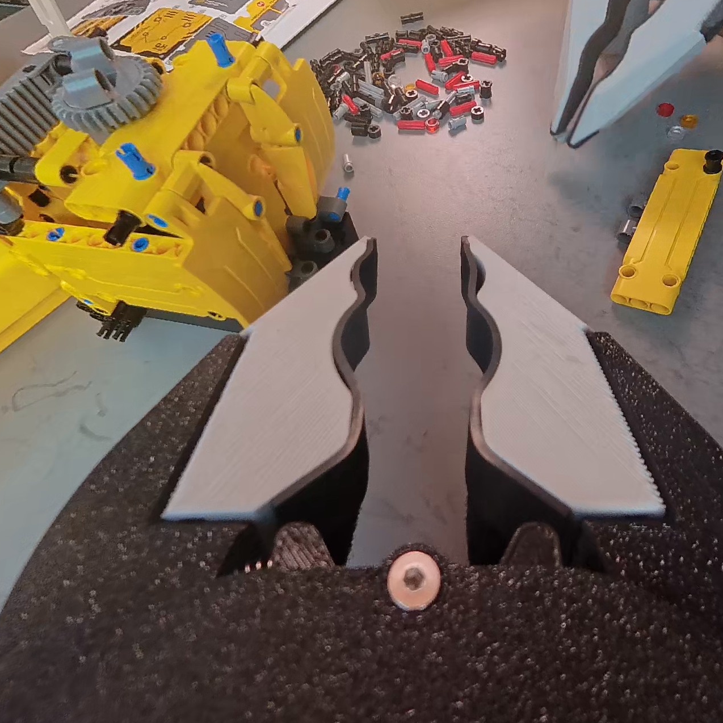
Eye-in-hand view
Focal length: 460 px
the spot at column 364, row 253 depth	4.8in
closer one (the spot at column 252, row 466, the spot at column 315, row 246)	The spot at column 252, row 466
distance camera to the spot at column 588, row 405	3.0in
